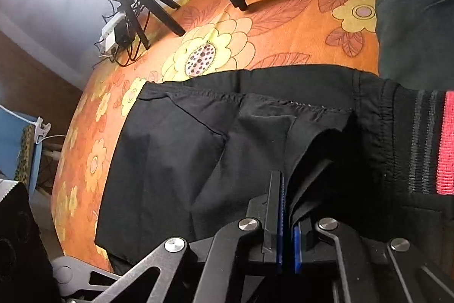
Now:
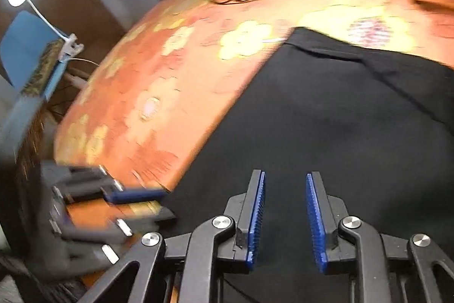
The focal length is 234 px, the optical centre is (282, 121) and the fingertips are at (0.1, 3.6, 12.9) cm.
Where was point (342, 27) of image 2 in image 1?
[182, 64]
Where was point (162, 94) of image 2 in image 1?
[98, 153]
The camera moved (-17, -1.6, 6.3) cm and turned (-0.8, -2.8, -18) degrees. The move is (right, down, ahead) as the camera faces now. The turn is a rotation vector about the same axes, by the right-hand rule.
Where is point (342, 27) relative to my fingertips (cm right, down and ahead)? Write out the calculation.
Same point in image 1: (182, 64)
Lens distortion: too large to triangulate
Estimated depth ≈ 26.3 cm
Right of the camera ≈ 7.3 cm
Down from the camera ≈ -11.4 cm
From the fingertips = (right, down, depth) − fingertips = (7.3, -11.4, 26.3) − (0.1, 3.6, 12.9) = (7.2, -15.0, 13.4) cm
Would the fingertips close on that exact spot? no
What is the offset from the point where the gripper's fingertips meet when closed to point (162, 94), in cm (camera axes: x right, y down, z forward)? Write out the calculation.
Same point in image 1: (98, 153)
Lens distortion: too large to triangulate
Estimated depth ≈ 30.2 cm
Right of the camera ≈ -17.2 cm
Down from the camera ≈ -3.8 cm
From the fingertips = (right, down, depth) − fingertips = (-17.2, -3.8, 30.2) − (0.1, 3.6, 12.9) = (-17.3, -7.4, 17.3) cm
Would the fingertips close on that exact spot? no
